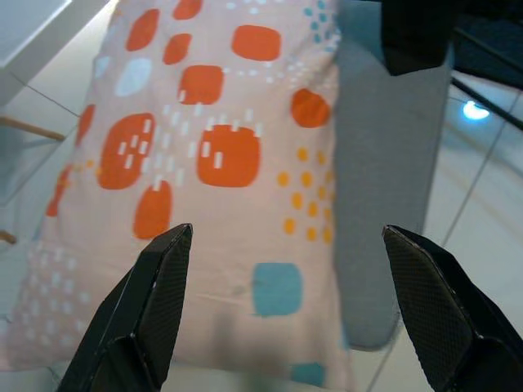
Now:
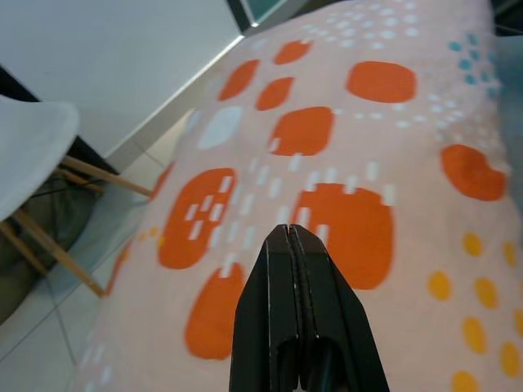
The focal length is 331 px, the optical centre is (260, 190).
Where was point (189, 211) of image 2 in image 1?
[120, 148]
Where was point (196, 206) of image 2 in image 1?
[125, 143]
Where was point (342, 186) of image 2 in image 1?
[230, 126]
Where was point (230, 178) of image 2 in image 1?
[150, 121]
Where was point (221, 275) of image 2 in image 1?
[153, 189]
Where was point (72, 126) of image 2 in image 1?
out of view
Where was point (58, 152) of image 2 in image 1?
out of view
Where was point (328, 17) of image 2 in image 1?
out of view
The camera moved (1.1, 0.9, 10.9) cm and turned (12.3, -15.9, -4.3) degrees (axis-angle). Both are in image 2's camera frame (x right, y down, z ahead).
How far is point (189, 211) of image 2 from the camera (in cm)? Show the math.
In image 1: (120, 148)
Lens distortion: small
Corrected for the turn = (120, 148) rotated by (-12.3, 15.9, 4.3) degrees = (221, 214)
Parallax in x = 221 − 189 = 32 px
Pixels from centre = 221 − 260 = -39 px
Depth = (focal length × move right − pixels from centre × move ahead) ÷ parallax = (331 × 1.1 − (-39) × 10.9) ÷ 32 = (364.1 − (-425.1)) ÷ 32 = 789.2 ÷ 32 = 24.7 cm
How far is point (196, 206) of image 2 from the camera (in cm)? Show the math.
In image 1: (125, 143)
Lens distortion: small
Corrected for the turn = (125, 143) rotated by (-12.3, 15.9, 4.3) degrees = (225, 210)
Parallax in x = 225 − 196 = 29 px
Pixels from centre = 225 − 260 = -35 px
Depth = (focal length × move right − pixels from centre × move ahead) ÷ parallax = (331 × 1.1 − (-35) × 10.9) ÷ 29 = (364.1 − (-381.5)) ÷ 29 = 745.6 ÷ 29 = 25.7 cm
